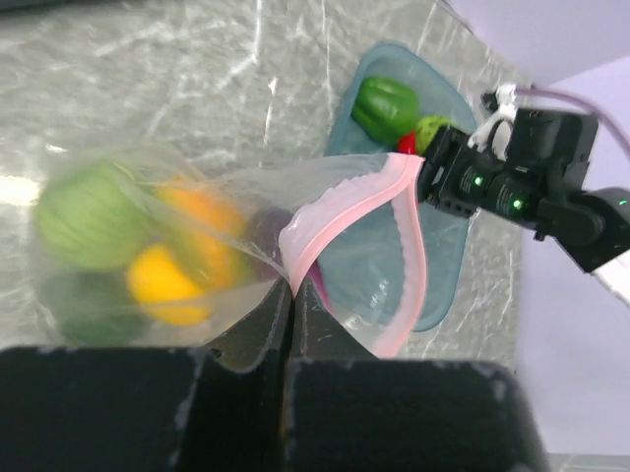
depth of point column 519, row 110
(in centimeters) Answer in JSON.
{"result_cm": 38.2}
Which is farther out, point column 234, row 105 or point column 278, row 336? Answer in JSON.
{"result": "point column 234, row 105"}
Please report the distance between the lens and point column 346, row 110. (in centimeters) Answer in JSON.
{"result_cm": 54.9}
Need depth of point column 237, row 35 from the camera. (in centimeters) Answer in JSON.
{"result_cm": 46.5}
